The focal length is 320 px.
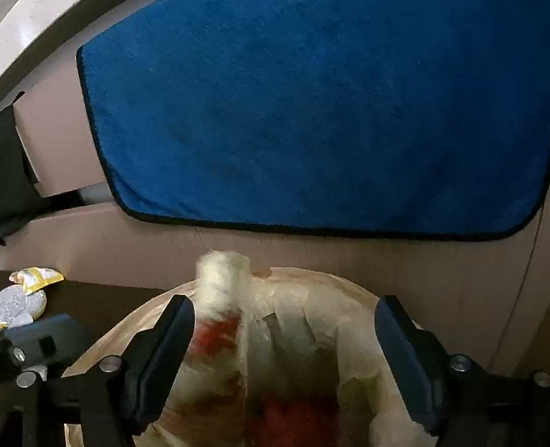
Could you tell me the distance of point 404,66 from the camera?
6.07 inches

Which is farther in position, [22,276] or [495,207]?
[22,276]

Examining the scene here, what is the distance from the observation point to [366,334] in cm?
20.5

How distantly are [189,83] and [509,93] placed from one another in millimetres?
209

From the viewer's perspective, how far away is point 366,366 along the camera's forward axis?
195mm

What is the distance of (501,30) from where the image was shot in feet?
0.397

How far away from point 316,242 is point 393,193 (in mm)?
77

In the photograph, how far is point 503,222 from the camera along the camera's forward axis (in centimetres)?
18.9

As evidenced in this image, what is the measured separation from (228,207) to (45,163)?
0.239 meters

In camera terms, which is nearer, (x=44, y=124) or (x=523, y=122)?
(x=523, y=122)

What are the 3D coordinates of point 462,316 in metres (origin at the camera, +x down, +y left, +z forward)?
(0.092, -0.182, 0.260)

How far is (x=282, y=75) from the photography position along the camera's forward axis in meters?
0.177

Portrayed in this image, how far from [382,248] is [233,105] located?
155 millimetres

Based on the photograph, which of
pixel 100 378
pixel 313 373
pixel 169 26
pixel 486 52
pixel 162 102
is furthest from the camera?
pixel 313 373

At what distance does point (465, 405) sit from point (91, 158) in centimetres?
32.5

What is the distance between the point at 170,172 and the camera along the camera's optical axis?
238mm

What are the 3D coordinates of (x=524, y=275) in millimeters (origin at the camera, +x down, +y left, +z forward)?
(49, -226, 217)

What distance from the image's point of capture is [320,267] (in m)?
0.266

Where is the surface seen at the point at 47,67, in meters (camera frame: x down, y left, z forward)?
(-0.153, 0.228, 0.223)

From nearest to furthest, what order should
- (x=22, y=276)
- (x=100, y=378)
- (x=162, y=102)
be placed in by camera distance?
(x=100, y=378)
(x=162, y=102)
(x=22, y=276)

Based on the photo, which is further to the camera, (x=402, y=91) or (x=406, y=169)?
(x=406, y=169)

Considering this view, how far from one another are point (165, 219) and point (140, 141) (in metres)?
0.074

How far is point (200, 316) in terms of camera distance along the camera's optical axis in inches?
6.13
